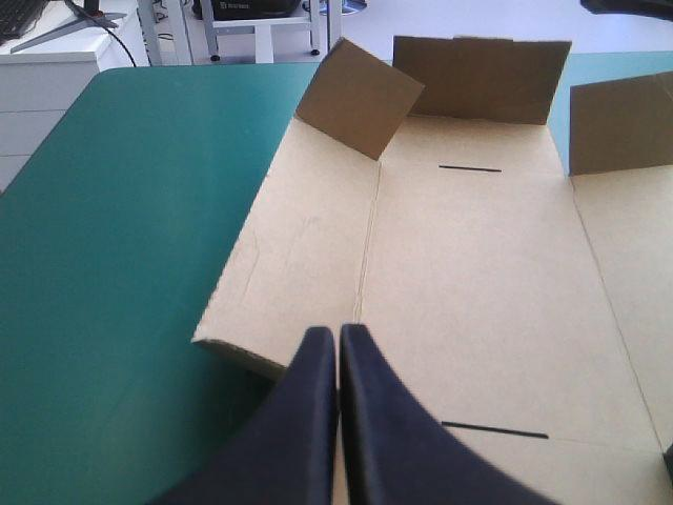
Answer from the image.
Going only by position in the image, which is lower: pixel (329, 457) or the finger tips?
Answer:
Pixel (329, 457) is lower in the image.
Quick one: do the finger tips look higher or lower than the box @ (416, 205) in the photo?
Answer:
In the photo, the finger tips appear lower than the box @ (416, 205).
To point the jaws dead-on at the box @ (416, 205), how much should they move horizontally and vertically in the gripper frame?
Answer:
You'd move 3.0 in to the right and 2.9 in down.
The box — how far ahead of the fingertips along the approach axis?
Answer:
About 13.3 in along the axis.
